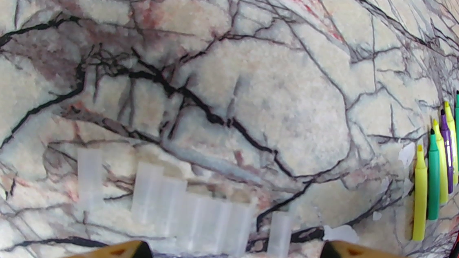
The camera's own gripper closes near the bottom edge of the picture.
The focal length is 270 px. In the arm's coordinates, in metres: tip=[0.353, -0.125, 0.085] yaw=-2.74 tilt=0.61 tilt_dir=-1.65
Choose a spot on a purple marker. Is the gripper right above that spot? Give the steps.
Purple marker: pixel (447, 153)
Spot straight below the gripper: (185, 201)
Gap right in the picture ~ 0.319 m
Gap up in the picture ~ 0.014 m
Picture right, in the arm's axes = (cos(yaw), sin(yaw)) = (cos(-2.74), sin(-2.74)) = (-0.920, -0.391)
Picture up, in the arm's axes = (-sin(yaw), cos(yaw)) = (0.391, -0.920)
Move = gap right * picture right + gap up * picture up = 0.319 * (-0.920, -0.391) + 0.014 * (0.391, -0.920) = (-0.288, -0.138) m
Target = tip + move = (0.353, -0.125) + (-0.288, -0.138) = (0.065, -0.263) m
Length of the move = sqrt((-0.288)**2 + (-0.138)**2) = 0.319 m
Lined up (within 0.02 m)? 0.319 >= 0.02, so no
